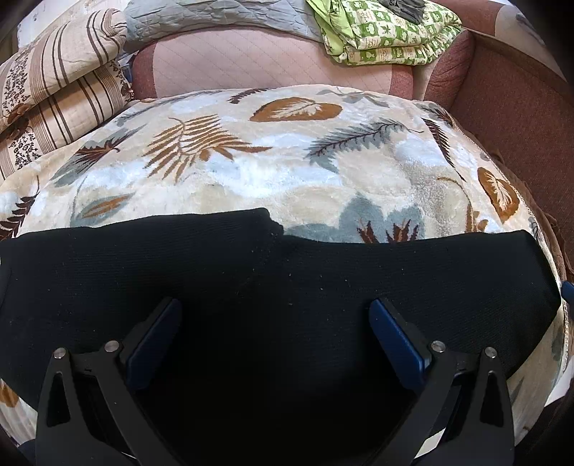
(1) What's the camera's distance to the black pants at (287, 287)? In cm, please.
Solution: 10.6 centimeters
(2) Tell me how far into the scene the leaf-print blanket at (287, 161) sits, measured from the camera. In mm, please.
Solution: 200 millimeters
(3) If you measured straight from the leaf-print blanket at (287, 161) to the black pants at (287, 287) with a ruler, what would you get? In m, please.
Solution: 0.133 meters
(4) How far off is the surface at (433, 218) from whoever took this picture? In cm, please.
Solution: 15.7 centimeters
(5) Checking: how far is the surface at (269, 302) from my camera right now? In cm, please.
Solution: 10.2 centimeters
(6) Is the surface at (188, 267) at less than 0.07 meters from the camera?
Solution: no
